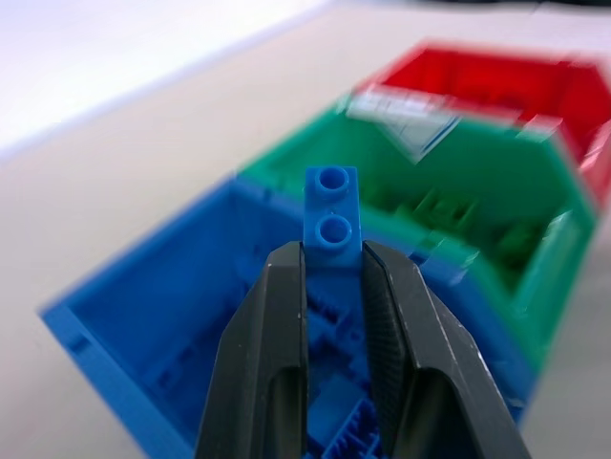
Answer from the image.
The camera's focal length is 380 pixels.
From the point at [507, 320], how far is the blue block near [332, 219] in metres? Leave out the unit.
0.097
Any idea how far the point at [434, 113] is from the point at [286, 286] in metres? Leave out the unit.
0.218
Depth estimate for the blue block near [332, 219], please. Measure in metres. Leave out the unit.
0.096
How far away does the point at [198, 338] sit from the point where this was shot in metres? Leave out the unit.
0.216
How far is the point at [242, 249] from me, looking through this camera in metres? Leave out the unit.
0.217
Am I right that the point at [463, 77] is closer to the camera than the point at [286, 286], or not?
no
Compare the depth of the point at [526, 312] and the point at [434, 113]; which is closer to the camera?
point at [526, 312]
